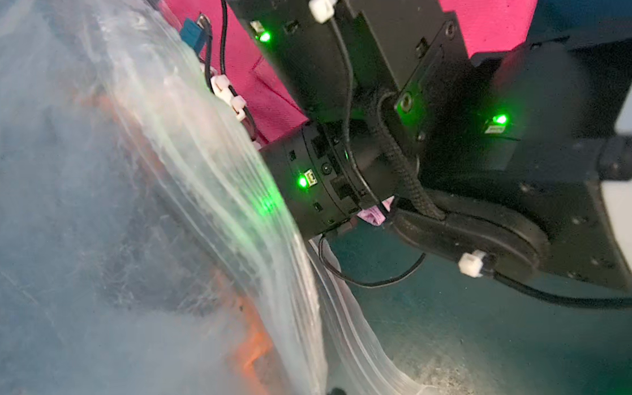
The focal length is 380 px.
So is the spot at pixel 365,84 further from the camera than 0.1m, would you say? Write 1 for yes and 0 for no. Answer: 1
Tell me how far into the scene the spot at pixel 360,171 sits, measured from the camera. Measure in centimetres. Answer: 17.0cm
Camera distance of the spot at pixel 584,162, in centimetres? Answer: 10.1cm
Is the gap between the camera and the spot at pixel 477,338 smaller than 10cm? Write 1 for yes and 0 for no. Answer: 0
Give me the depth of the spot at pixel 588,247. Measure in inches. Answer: 4.5in
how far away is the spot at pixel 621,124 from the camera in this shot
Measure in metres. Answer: 0.095m
